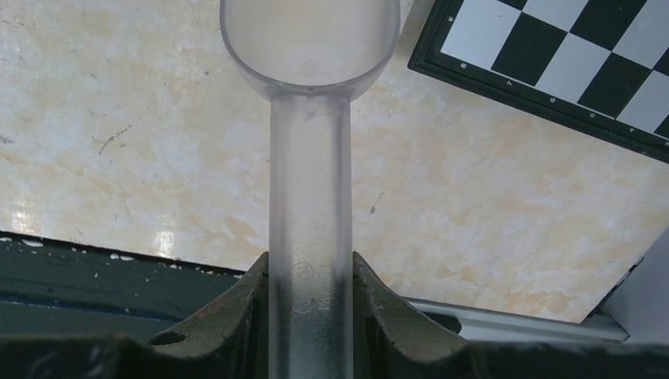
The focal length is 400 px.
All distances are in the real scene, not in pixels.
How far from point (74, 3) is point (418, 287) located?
0.336 meters

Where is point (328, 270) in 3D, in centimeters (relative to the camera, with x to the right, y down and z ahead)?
(-0.2, 2.3, 11.0)

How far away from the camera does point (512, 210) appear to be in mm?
340

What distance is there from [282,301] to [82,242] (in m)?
0.263

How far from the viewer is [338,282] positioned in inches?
4.36

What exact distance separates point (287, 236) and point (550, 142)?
0.272 m

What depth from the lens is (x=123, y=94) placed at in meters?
0.249

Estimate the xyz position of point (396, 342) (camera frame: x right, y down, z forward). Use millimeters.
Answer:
(11, 26, 67)

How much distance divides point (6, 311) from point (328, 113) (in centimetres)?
35.7

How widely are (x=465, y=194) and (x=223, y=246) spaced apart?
202mm

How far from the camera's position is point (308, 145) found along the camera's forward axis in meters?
0.115

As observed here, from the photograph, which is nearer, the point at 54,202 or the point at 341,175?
the point at 341,175

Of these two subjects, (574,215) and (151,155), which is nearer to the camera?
(151,155)

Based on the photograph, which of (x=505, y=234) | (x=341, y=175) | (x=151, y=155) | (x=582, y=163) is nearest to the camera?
(x=341, y=175)

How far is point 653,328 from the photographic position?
419 millimetres

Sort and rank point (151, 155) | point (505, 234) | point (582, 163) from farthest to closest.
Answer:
point (505, 234) → point (582, 163) → point (151, 155)

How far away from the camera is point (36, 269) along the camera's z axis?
0.305 metres

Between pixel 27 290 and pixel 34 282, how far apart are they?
11mm

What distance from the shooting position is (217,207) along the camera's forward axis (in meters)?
0.300

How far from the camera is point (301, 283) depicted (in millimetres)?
110

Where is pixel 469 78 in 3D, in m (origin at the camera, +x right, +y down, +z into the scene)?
(0.085, -0.070, 0.253)

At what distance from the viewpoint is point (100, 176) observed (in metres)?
0.275

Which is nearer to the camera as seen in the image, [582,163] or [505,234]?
[582,163]
